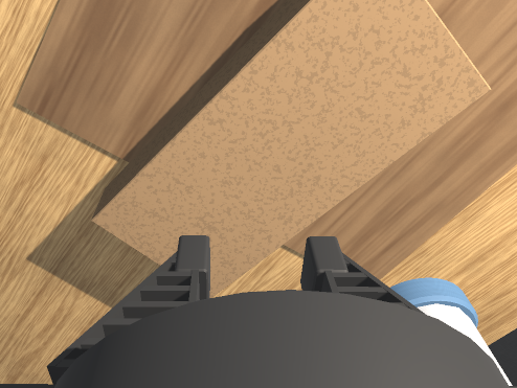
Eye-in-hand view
The lateral move that lines the hand up with the box at (296, 116) is 3.0 cm right.
The remaining forward travel before the fingers are even with the box at (296, 116) is 11.9 cm.
Relative to my fingers, the spot at (391, 225) is on my right.
Measured along the approach axis, the fingertips are short of the spot at (391, 225) by 15.9 cm.
